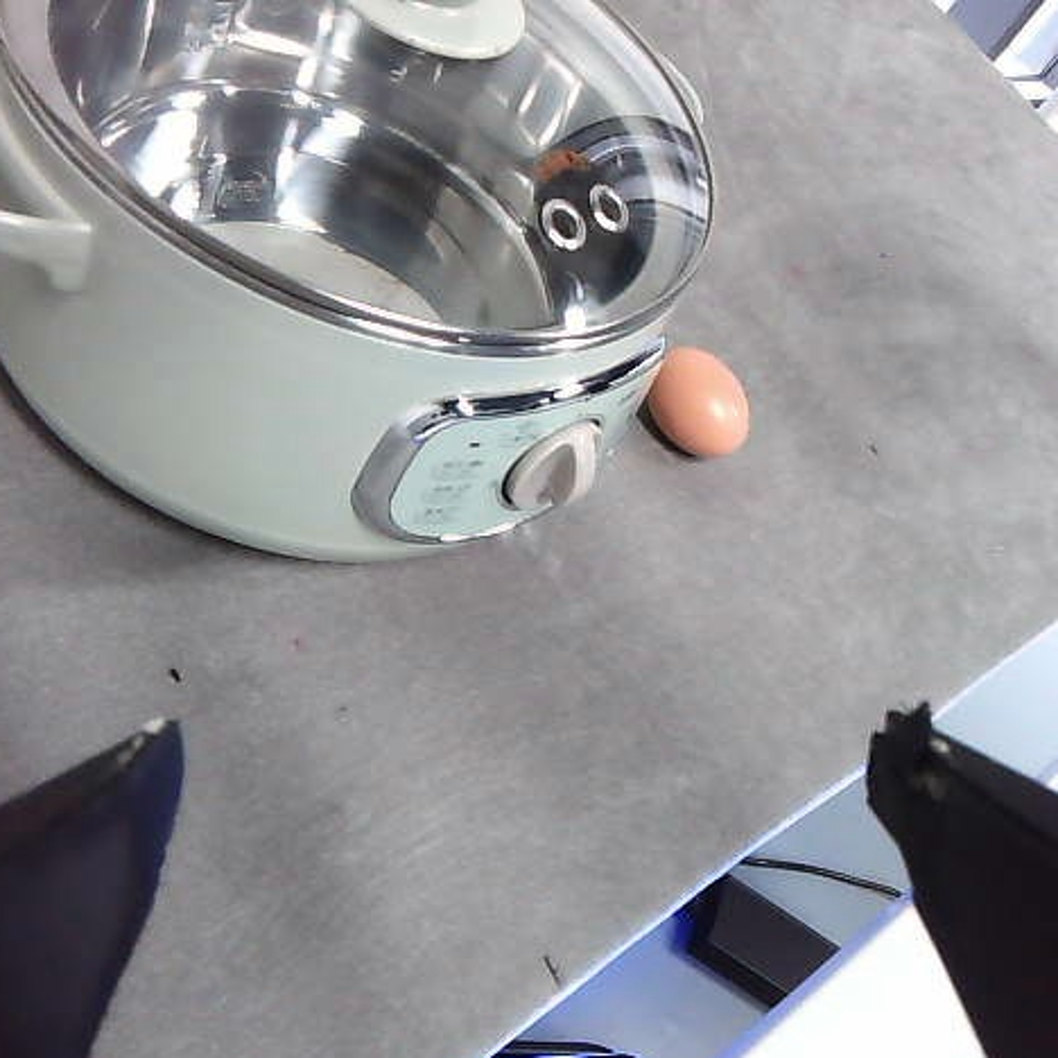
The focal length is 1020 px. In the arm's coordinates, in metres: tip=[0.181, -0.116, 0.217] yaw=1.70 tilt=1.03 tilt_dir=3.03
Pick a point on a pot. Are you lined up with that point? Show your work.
Pot: pixel (222, 408)
Spot straight below the gripper: (257, 1050)
Error right in the image ≈ -0.049 m
Error up in the image ≈ 0.152 m
Image right, in the arm's axes = (cos(yaw), sin(yaw)) = (cos(1.70), sin(1.70)) = (-0.129, 0.992)
Image up, in the arm's axes = (-sin(yaw), cos(yaw)) = (-0.992, -0.129)
Move = error right · image right + error up · image up = -0.049 · (-0.129, 0.992) + 0.152 · (-0.992, -0.129) = (-0.144, -0.068) m
Goal = tip + move = (0.181, -0.116) + (-0.144, -0.068) = (0.037, -0.184) m
Distance to move = √((-0.144)² + (-0.068)²) = 0.159 m
Lined up (within 0.02 m)? 0.159 ≥ 0.02, so no
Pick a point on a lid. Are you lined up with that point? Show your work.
Lid: pixel (369, 159)
Spot straight below the gripper: (257, 1050)
Error right in the image ≈ -0.015 m, after correcting for the viewing angle (in raw pixels, the point is right of the landing spot)
Error up in the image ≈ 0.337 m
Image right, in the arm's axes = (cos(yaw), sin(yaw)) = (cos(1.70), sin(1.70)) = (-0.129, 0.992)
Image up, in the arm's axes = (-sin(yaw), cos(yaw)) = (-0.992, -0.129)
Move = error right · image right + error up · image up = -0.015 · (-0.129, 0.992) + 0.337 · (-0.992, -0.129) = (-0.332, -0.058) m
Goal = tip + move = (0.181, -0.116) + (-0.332, -0.058) = (-0.151, -0.174) m
Distance to move = √((-0.332)² + (-0.058)²) = 0.337 m
Lined up (within 0.02 m)? 0.337 ≥ 0.02, so no
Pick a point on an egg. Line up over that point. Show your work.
Egg: pixel (699, 401)
Spot straight below the gripper: (257, 1050)
Error right in the image ≈ 0.157 m
Error up in the image ≈ 0.283 m
Image right, in the arm's axes = (cos(yaw), sin(yaw)) = (cos(1.70), sin(1.70)) = (-0.129, 0.992)
Image up, in the arm's axes = (-sin(yaw), cos(yaw)) = (-0.992, -0.129)
Move = error right · image right + error up · image up = 0.157 · (-0.129, 0.992) + 0.283 · (-0.992, -0.129) = (-0.301, 0.119) m
Goal = tip + move = (0.181, -0.116) + (-0.301, 0.119) = (-0.120, 0.003) m
Distance to move = √((-0.301)² + 0.119²) = 0.324 m
Lined up already (within 0.02 m)? 0.324 ≥ 0.02, so no
